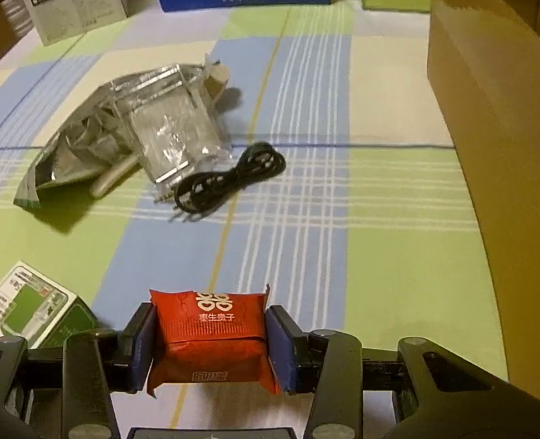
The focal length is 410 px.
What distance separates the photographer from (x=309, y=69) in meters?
0.368

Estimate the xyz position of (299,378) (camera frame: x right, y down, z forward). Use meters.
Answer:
(0.008, 0.039, 0.097)

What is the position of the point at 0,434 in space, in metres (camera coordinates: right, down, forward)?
(-0.040, 0.034, 0.047)

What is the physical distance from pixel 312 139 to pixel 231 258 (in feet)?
0.381

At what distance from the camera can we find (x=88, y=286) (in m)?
0.240

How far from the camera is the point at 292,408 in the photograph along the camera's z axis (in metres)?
0.184

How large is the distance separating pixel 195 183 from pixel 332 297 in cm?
11.5

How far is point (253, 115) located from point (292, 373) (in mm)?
264

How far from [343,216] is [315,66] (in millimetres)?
179

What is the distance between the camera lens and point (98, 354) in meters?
0.081

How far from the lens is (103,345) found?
0.095m

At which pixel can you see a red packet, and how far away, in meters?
(211, 339), 0.126 meters

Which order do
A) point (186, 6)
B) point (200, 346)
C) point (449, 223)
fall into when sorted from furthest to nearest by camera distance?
point (186, 6) → point (449, 223) → point (200, 346)

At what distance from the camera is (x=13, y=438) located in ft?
0.156

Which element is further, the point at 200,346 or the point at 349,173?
the point at 349,173

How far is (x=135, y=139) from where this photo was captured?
0.276 metres

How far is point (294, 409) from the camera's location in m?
0.183

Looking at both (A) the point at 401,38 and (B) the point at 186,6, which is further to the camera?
(B) the point at 186,6
